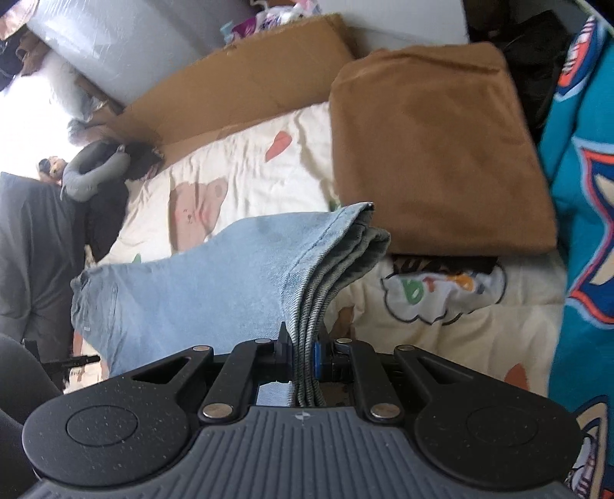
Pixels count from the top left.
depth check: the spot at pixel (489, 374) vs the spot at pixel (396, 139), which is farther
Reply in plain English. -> The more distant is the spot at pixel (396, 139).
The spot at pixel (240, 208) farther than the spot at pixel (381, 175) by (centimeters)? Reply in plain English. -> Roughly 21.6 centimeters farther from the camera.
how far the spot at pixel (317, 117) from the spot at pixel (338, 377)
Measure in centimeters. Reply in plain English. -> Around 53.2 centimeters, point to point.
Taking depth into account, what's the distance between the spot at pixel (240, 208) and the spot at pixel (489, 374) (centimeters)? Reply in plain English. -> They're about 49.7 centimeters apart.
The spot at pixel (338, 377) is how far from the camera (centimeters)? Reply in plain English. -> Approximately 9.3 centimeters.
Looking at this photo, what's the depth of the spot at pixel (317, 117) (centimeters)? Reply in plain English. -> I'd say 51.5 centimeters.
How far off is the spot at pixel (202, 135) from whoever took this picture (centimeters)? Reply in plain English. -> 77.4 centimeters or so.
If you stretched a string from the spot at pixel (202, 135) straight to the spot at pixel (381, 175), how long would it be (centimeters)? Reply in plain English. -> Around 66.9 centimeters.
